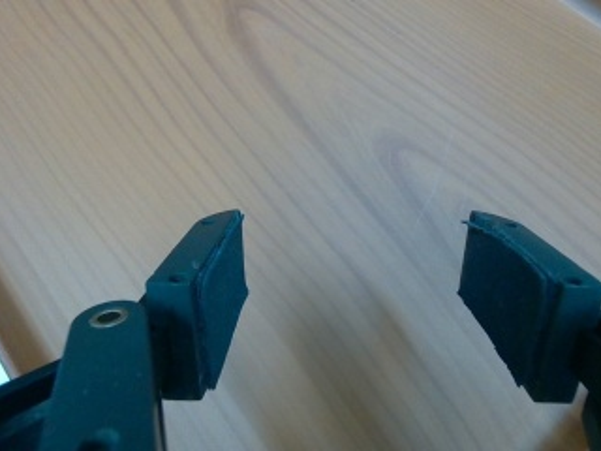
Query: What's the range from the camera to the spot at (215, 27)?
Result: Roughly 18.0 centimeters from the viewpoint.
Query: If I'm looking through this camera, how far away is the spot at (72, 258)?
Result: Its depth is about 14.8 centimeters.
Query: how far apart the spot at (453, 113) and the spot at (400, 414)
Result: Around 11.3 centimeters.
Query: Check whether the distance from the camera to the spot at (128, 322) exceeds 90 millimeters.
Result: nope
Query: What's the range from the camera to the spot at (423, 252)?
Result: 14.1 centimeters or so.
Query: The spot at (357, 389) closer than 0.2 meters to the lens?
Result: yep
